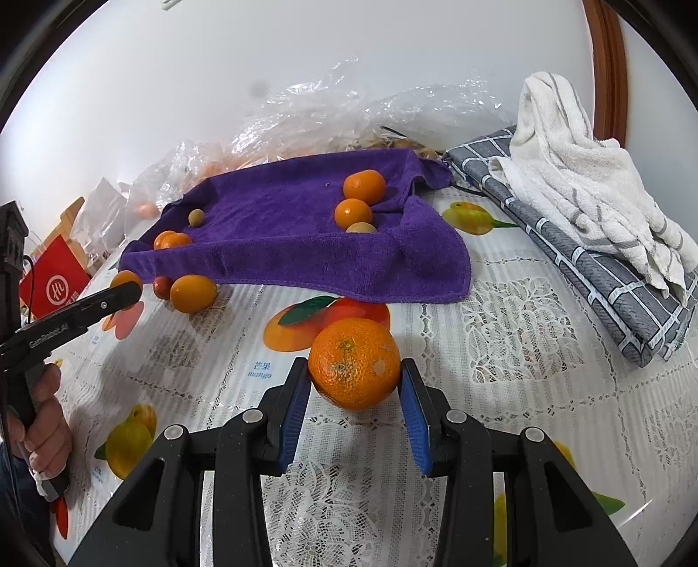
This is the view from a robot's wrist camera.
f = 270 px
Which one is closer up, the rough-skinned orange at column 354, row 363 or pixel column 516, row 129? The rough-skinned orange at column 354, row 363.
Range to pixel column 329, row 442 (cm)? 11.7 cm.
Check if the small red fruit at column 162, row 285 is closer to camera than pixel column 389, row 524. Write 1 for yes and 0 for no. 0
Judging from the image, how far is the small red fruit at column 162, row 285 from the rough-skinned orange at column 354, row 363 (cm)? 21.6 cm.
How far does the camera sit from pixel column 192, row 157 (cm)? 37.5 cm.
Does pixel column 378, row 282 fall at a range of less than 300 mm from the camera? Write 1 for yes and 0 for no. 1
